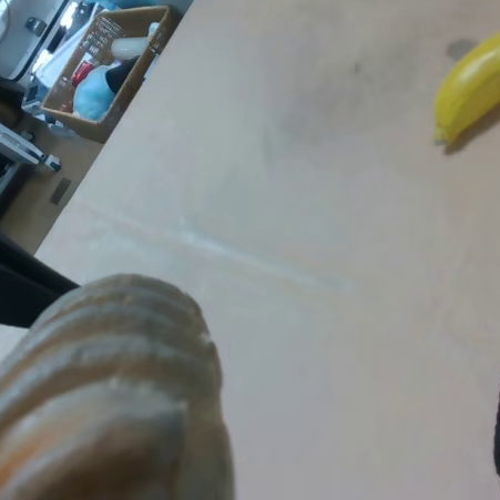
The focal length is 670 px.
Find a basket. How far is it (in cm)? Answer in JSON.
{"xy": [118, 23], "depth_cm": 138.3}
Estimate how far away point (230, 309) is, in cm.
48.8
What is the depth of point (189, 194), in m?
0.596
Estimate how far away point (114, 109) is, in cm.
112.4
